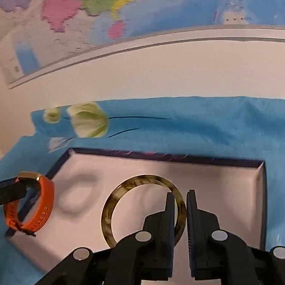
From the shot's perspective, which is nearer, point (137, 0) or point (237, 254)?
point (237, 254)

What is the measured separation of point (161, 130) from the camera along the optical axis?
341 mm

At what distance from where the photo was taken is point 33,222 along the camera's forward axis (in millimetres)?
147

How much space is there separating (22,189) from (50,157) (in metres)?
0.215

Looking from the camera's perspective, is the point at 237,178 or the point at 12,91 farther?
the point at 12,91

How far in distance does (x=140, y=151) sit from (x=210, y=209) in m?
0.115

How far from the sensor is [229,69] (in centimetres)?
25.5

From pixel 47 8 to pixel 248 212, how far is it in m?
0.492

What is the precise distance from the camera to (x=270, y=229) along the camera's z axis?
0.489ft

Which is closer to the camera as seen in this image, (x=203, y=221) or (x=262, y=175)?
(x=203, y=221)

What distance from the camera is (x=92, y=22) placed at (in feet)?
0.988

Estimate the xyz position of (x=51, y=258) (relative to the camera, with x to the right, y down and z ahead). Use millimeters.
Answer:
(-119, 139, 198)

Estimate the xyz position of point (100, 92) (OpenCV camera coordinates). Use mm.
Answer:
(-89, -102, 398)

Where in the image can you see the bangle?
(126,194)

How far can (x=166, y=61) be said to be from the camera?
0.967 ft

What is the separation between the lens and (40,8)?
321 millimetres

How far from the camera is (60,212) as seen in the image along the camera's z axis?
255mm

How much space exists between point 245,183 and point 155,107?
198mm

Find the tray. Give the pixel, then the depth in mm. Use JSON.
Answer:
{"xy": [263, 200], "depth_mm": 157}
